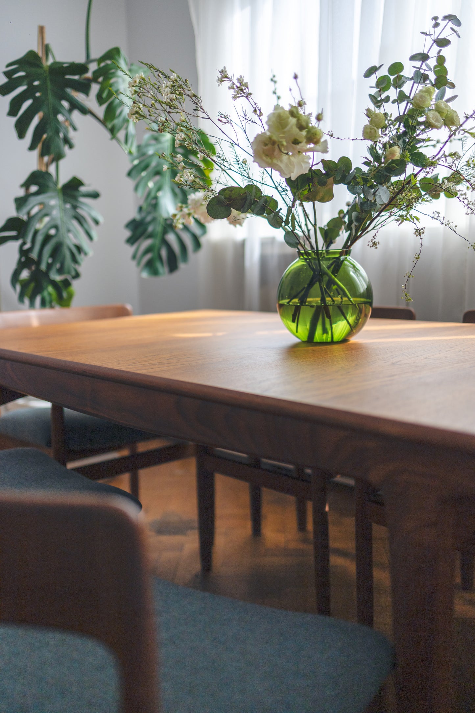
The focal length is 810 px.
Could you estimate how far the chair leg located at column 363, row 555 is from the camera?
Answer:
157.0 centimeters
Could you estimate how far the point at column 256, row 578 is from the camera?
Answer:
197.3 centimeters
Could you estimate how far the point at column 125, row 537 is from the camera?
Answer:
84.3 centimeters
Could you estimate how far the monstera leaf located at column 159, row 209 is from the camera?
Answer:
282.1 centimeters
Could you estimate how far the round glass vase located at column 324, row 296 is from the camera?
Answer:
140.0 centimeters
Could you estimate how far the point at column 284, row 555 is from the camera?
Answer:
210.0 centimeters
